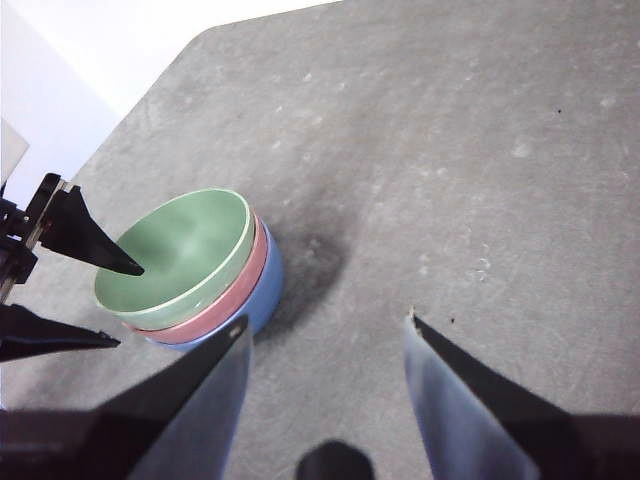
<question>what depth is pixel (381, 423) at
Use m.</question>
<answer>0.341 m</answer>
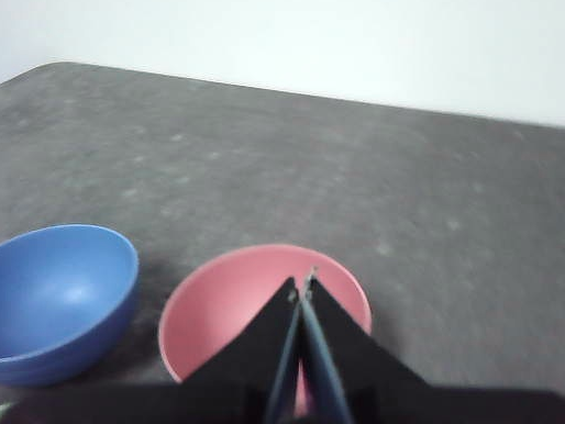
<question>what depth is pixel (22, 349) at
Use m.</question>
<answer>0.422 m</answer>
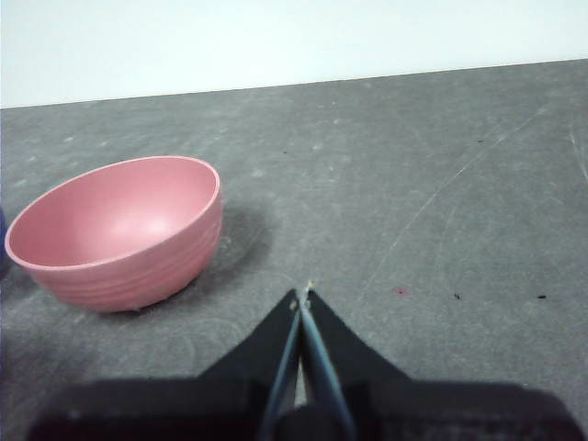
<question>what depth is pixel (367, 21) at
Use m.</question>
<answer>0.695 m</answer>
